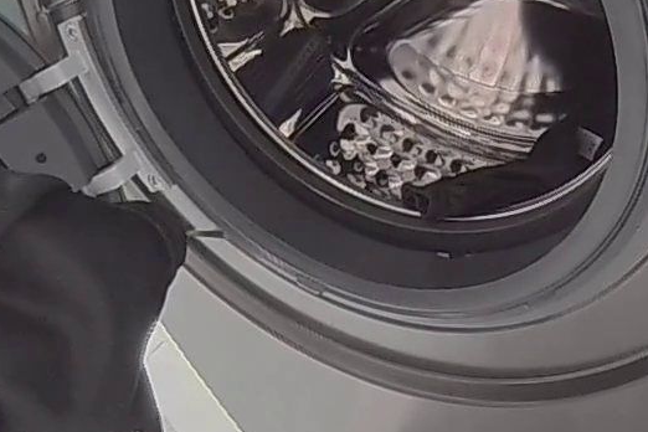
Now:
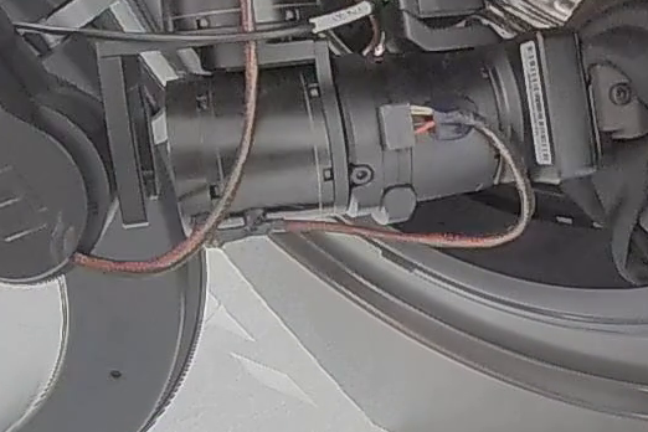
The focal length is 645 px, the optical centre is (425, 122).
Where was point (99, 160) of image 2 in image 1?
moved
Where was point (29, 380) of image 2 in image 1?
out of view
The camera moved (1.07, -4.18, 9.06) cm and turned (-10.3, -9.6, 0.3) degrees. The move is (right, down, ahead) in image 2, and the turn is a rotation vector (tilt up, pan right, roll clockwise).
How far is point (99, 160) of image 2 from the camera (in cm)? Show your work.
In image 1: it moved, so can't triangulate
Estimated depth ≈ 18.4 cm
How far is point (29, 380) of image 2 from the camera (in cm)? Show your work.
In image 1: out of view, so can't triangulate
Estimated depth ≈ 34.2 cm
